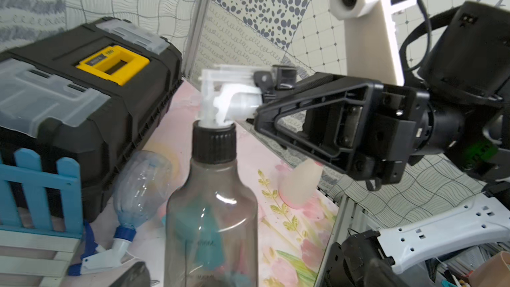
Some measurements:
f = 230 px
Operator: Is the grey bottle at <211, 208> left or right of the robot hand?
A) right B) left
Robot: B
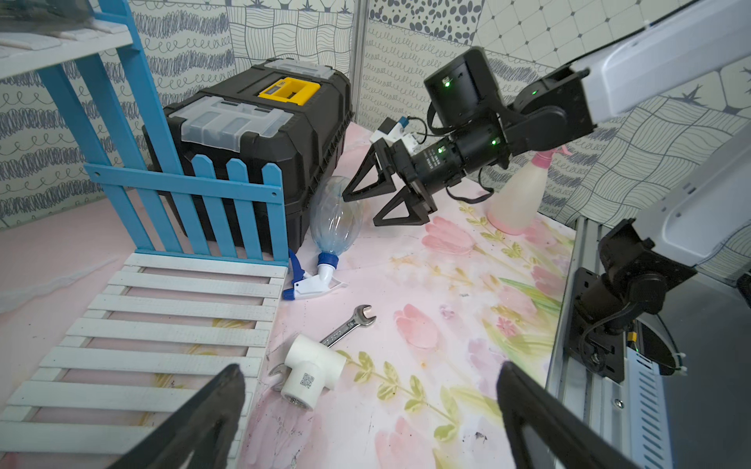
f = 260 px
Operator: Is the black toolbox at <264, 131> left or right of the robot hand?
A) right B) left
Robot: B
